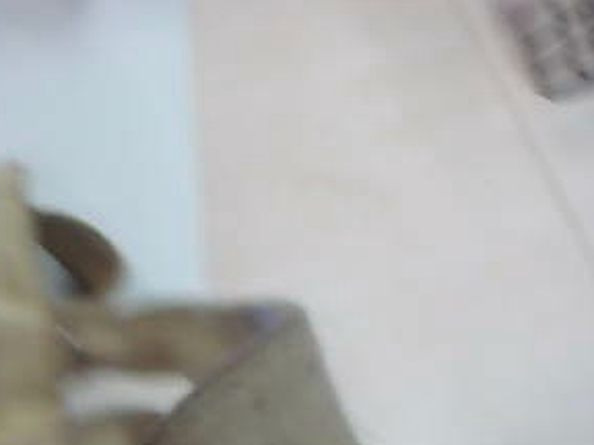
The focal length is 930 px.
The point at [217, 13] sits 49.5cm from the camera.
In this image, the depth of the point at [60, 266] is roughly 39.2cm.
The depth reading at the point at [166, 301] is 42.2cm.
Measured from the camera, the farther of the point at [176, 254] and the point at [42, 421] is the point at [176, 254].
